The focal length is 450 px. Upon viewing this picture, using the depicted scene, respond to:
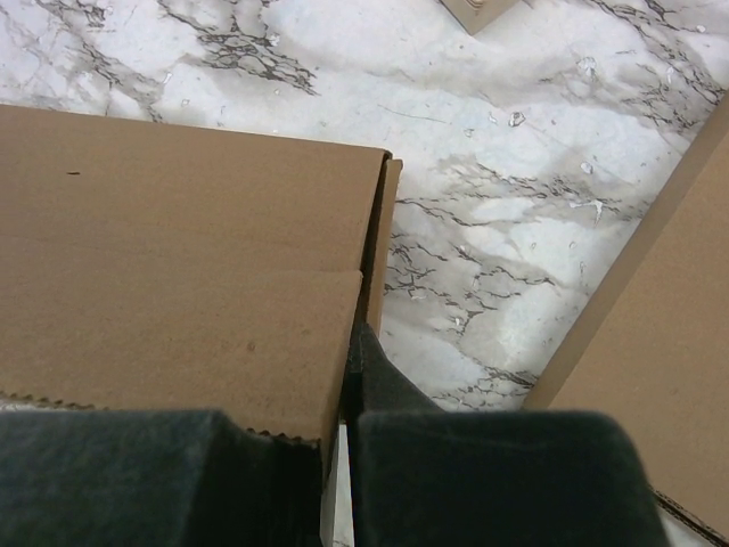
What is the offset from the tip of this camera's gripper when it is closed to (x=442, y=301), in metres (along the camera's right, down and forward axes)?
(0.043, -0.006, 0.065)

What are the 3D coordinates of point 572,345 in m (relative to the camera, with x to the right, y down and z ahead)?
(0.089, 0.030, 0.193)

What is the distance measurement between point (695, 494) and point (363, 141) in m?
0.20

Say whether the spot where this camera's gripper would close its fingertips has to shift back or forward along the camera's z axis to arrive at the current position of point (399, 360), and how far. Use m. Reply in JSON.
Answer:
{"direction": "forward", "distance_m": 0.063}

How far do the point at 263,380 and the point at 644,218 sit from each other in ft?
0.67

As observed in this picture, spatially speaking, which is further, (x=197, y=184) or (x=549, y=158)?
(x=549, y=158)

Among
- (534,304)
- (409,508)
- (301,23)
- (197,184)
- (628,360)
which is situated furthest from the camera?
(301,23)

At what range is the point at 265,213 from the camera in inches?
5.34

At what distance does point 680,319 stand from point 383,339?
12.3cm

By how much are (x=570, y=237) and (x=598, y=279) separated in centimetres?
2.4

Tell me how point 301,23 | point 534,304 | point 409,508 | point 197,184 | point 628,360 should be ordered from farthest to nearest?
point 301,23 > point 534,304 > point 628,360 > point 197,184 > point 409,508

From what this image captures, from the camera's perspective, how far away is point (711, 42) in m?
0.22

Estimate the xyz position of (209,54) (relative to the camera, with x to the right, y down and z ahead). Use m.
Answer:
(-0.083, -0.116, 0.233)

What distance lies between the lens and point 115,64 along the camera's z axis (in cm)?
23.5

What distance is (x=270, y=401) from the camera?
0.272 ft

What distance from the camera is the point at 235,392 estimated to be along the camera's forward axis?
3.14 inches

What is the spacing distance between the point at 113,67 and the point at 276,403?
0.23 meters

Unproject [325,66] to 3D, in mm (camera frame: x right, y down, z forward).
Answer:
(-21, -107, 229)

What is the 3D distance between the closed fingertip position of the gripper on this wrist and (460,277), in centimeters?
8.5

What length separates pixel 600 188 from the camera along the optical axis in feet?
0.71

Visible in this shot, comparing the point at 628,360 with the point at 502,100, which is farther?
the point at 502,100

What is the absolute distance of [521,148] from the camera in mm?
220

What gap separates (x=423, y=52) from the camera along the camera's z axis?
0.747 feet

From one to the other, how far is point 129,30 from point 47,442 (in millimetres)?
270

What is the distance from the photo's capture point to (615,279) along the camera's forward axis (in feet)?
0.64

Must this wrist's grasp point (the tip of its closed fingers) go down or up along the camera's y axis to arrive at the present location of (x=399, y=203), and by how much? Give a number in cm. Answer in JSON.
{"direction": "up", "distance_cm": 5.3}

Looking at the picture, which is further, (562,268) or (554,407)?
(562,268)
